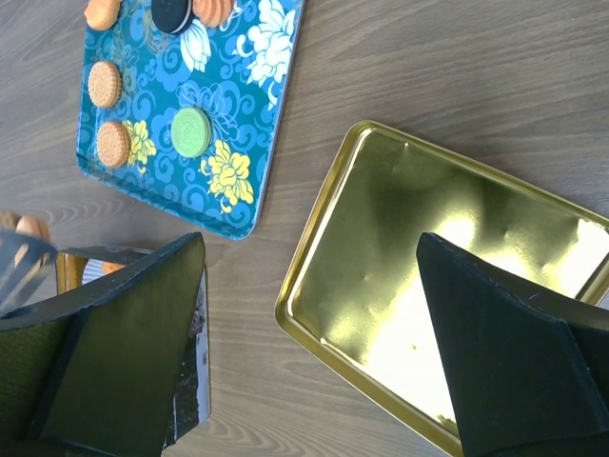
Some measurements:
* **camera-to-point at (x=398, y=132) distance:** 25 centimetres
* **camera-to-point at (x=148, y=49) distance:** 36 centimetres
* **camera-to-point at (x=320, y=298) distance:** 29 centimetres
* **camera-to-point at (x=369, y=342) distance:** 28 centimetres
